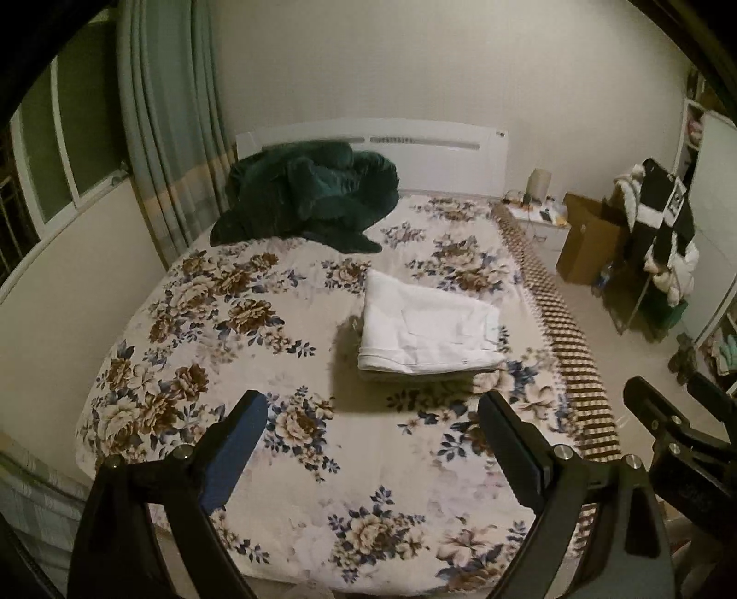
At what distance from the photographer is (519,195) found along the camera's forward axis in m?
1.727

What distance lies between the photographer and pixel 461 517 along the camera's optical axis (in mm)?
487

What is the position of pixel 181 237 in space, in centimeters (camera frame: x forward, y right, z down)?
(136.7, -111.1, -44.3)

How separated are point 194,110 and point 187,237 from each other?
87.2 centimetres

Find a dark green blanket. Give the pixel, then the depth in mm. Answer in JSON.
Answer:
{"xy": [308, 197], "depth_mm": 1186}

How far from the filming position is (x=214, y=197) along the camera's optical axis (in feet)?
5.426

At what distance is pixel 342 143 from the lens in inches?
58.95

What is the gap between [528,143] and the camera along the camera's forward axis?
1476 mm

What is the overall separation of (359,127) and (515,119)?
1066mm

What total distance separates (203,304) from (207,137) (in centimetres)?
133.5

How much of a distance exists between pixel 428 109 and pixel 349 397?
175.8 cm

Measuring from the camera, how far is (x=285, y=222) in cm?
123.3

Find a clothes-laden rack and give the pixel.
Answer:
(658, 230)

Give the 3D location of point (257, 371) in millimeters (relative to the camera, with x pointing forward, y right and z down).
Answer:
(756, -320, 169)

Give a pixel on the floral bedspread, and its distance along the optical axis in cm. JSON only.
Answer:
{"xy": [258, 322], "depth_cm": 88.6}

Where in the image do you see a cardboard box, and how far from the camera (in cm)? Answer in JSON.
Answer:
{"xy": [587, 239], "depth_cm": 149.9}

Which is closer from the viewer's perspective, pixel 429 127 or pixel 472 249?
pixel 472 249

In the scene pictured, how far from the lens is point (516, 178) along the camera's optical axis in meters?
1.667

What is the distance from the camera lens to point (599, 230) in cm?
141.3

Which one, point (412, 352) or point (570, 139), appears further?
point (570, 139)

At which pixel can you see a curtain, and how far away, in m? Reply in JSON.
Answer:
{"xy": [170, 138], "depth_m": 1.074}

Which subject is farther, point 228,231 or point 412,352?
point 228,231

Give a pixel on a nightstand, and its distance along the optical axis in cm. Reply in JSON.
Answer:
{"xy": [539, 220], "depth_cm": 153.3}
